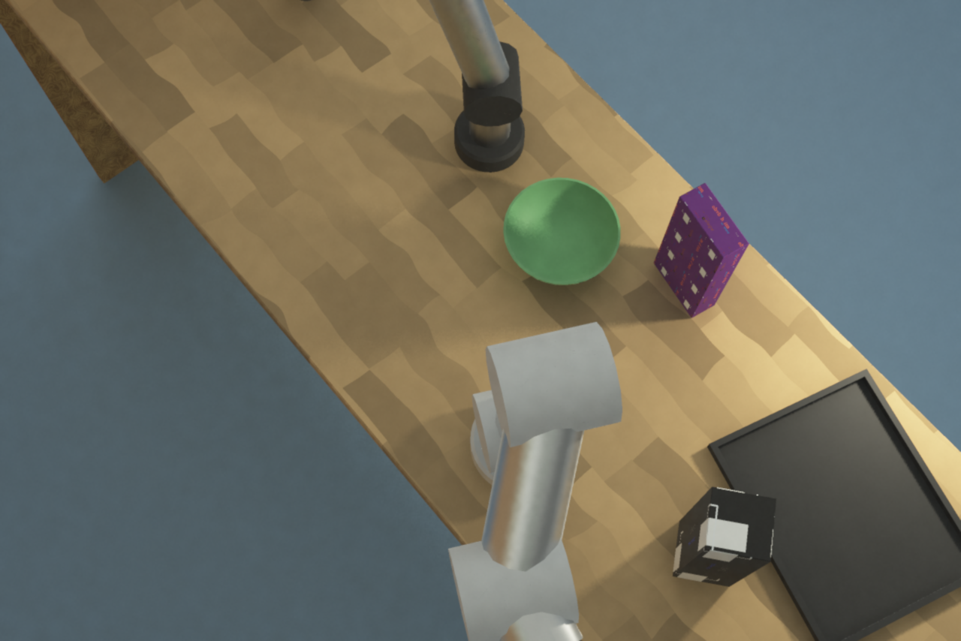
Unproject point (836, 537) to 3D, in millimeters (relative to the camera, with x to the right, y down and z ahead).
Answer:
(421, 257, 1357)

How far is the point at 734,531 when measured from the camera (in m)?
1.167

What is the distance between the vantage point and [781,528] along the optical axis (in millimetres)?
1360

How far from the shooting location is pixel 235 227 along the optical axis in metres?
1.490

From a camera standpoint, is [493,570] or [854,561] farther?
[854,561]

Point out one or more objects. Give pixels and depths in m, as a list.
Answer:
- box [724, 537]: 1.164 m

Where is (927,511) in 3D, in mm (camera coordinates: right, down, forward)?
(534, 228, 1369)

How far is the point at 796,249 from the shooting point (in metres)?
2.303

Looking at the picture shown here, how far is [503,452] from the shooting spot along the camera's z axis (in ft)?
3.314

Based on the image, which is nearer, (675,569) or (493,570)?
(493,570)

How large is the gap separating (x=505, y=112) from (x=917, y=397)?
1.207m

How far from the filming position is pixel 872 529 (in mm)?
1361

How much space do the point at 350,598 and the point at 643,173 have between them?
0.979 m

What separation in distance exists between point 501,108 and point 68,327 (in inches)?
47.53

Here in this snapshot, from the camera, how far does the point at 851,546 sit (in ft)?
4.441

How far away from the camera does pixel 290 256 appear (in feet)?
4.847

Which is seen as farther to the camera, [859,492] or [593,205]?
[593,205]

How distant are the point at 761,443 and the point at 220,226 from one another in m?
0.739
